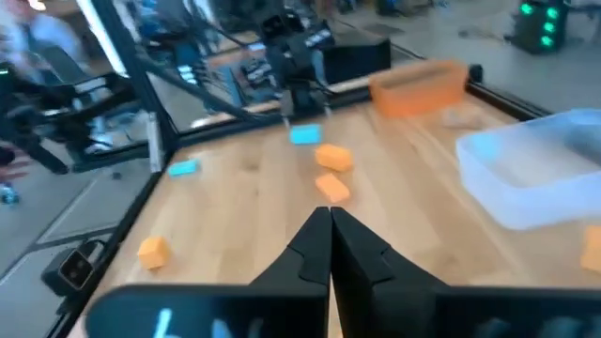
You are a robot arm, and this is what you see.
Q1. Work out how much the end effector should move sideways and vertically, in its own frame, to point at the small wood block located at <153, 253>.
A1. Left: 21.9 cm; down: 20.6 cm.

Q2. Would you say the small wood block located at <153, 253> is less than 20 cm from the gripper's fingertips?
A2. No.

